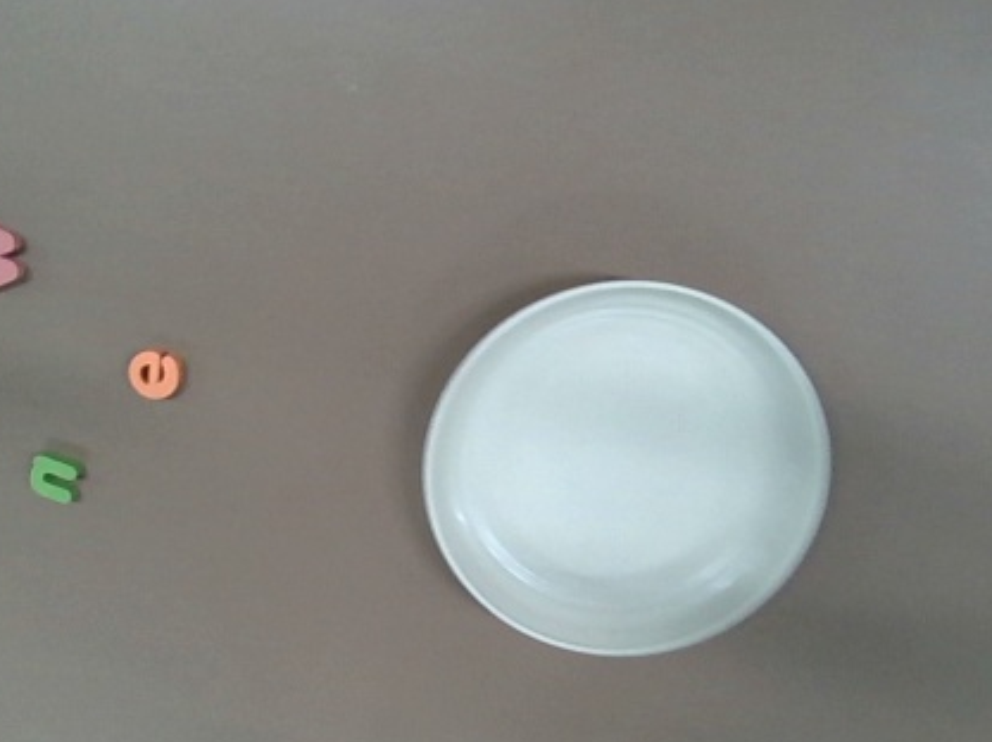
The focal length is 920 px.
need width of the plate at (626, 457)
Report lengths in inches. 7.8 in
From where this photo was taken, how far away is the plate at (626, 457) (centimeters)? 47.5 cm
